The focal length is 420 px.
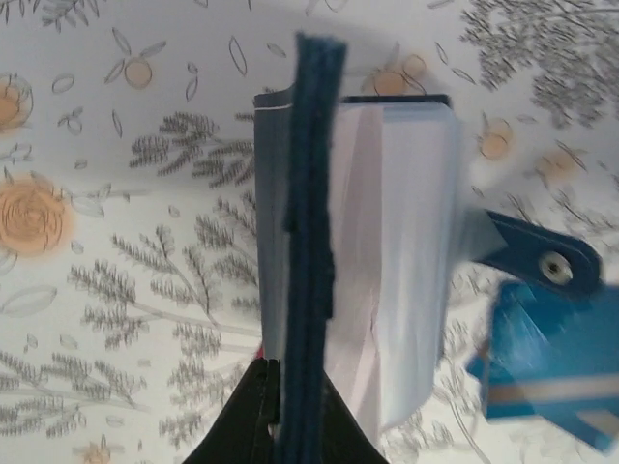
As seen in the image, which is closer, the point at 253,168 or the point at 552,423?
the point at 253,168

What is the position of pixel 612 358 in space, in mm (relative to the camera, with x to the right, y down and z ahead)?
(130, 54, 189)

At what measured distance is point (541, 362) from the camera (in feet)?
0.601

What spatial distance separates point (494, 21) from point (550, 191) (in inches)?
2.70

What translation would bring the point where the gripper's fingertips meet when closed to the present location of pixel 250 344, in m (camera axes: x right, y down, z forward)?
(-0.018, 0.010, 0.068)

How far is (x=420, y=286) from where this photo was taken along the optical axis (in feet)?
0.419

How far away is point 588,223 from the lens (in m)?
0.177

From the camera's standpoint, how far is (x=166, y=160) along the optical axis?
14.6cm

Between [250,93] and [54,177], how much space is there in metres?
0.075

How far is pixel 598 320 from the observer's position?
18.5 cm

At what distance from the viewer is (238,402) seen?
0.070 m

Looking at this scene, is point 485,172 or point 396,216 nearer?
point 396,216

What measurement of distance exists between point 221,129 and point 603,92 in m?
0.146

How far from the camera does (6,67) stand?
0.432 ft

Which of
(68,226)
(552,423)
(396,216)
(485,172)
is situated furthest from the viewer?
(552,423)

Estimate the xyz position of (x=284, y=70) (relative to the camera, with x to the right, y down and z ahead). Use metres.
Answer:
(-0.009, -0.057, 0.147)

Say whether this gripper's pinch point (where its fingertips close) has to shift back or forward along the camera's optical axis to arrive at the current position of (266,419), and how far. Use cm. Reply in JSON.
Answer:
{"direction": "back", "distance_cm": 2.4}

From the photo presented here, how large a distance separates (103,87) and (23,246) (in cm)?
6.4

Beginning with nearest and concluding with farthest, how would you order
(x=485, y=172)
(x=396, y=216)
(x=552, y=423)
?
(x=396, y=216) → (x=485, y=172) → (x=552, y=423)

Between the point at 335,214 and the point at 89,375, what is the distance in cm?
11.5

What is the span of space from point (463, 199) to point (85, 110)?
143mm

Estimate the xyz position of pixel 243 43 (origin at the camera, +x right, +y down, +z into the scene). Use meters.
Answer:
(-0.023, -0.065, 0.143)

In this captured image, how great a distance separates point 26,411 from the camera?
0.153 metres

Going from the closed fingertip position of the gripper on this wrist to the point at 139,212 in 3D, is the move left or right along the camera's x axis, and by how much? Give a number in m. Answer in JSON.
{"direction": "left", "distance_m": 0.056}

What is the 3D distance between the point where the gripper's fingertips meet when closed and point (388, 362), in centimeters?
4.4

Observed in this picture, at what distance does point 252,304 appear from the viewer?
0.524ft

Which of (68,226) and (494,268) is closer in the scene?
(68,226)
